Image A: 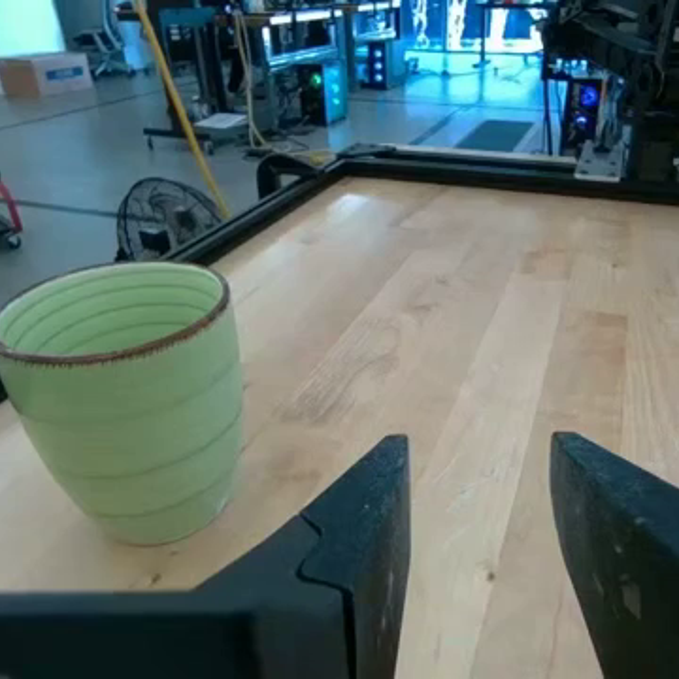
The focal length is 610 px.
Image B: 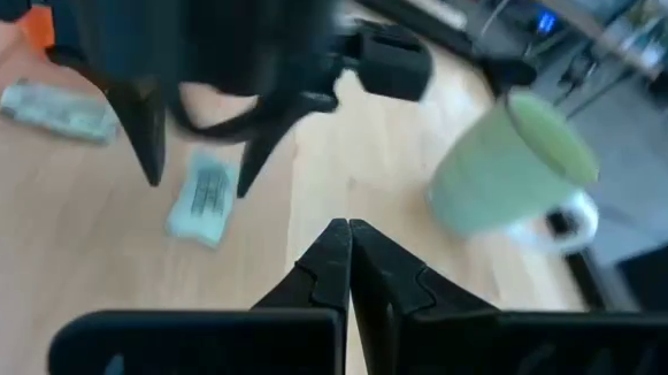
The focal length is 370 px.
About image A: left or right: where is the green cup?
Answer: left
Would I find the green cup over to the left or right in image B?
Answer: right
